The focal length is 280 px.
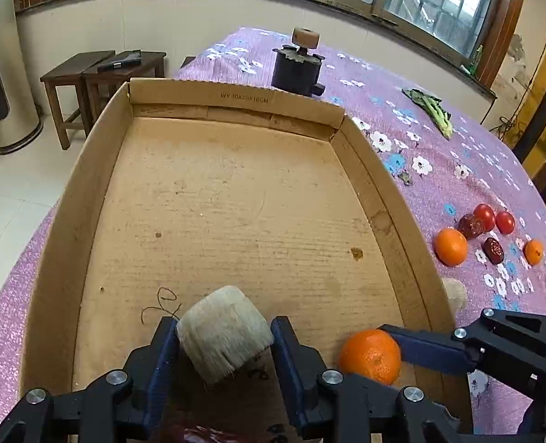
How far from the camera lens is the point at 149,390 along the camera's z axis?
63mm

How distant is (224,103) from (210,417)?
0.756ft

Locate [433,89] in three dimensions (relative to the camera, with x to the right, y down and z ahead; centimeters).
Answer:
(85.7, -69.3, 117.0)

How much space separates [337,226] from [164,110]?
0.173 meters

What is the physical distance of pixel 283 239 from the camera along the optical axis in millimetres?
173

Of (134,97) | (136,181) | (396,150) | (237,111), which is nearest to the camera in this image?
(136,181)

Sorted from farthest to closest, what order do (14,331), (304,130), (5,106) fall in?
1. (5,106)
2. (304,130)
3. (14,331)

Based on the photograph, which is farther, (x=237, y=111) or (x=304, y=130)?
(x=304, y=130)

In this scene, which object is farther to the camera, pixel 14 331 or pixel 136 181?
pixel 136 181

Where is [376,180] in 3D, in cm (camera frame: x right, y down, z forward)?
(8.4, -3.4, 21.4)

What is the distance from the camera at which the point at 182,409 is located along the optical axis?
0.096 m

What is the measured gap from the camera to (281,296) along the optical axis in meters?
0.148

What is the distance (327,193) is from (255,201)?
0.063 meters

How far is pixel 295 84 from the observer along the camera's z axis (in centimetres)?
32.7

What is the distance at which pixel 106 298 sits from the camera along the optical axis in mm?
117

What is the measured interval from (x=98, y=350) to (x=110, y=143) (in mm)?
138

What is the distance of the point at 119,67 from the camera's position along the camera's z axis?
38.05 inches

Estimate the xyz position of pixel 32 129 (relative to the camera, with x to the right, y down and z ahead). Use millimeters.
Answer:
(-1441, -642, 1197)

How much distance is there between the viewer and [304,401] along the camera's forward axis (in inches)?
2.70

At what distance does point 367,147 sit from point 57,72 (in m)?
1.429

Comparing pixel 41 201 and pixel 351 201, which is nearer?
pixel 351 201

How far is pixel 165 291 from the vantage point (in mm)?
129

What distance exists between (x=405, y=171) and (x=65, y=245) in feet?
1.052
